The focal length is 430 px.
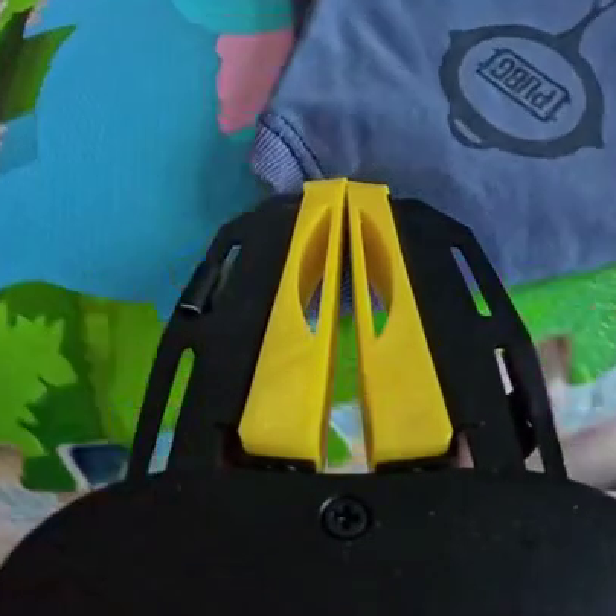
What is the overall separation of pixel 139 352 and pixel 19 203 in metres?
0.150

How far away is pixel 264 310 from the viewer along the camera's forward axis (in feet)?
0.286

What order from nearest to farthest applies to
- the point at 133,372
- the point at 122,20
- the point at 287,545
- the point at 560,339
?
the point at 287,545
the point at 560,339
the point at 133,372
the point at 122,20

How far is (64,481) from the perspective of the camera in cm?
23.2

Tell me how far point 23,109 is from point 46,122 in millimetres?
41

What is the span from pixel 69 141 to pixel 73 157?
0.018m

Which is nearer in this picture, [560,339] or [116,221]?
[560,339]

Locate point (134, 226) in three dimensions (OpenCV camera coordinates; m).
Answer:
(-0.105, -0.044, 0.246)

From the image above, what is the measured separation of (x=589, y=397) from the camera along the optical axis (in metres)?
0.194

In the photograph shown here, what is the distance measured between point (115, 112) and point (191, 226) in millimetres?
119

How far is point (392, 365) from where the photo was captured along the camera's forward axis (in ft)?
0.255

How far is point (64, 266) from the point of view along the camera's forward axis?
0.249 metres

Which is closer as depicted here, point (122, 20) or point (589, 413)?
point (589, 413)

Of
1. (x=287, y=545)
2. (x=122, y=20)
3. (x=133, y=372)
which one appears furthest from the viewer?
(x=122, y=20)

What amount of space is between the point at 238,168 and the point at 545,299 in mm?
183

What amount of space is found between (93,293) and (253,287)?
190 mm

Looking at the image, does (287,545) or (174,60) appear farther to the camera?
(174,60)

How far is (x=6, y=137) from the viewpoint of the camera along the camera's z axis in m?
0.285

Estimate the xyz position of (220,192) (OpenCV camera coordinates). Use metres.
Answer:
(-0.052, -0.064, 0.239)

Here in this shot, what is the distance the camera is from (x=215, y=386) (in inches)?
3.04

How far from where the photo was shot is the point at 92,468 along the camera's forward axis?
0.232m

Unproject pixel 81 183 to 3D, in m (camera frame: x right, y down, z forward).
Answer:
(-0.154, -0.074, 0.260)

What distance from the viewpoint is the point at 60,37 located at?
12.17 inches
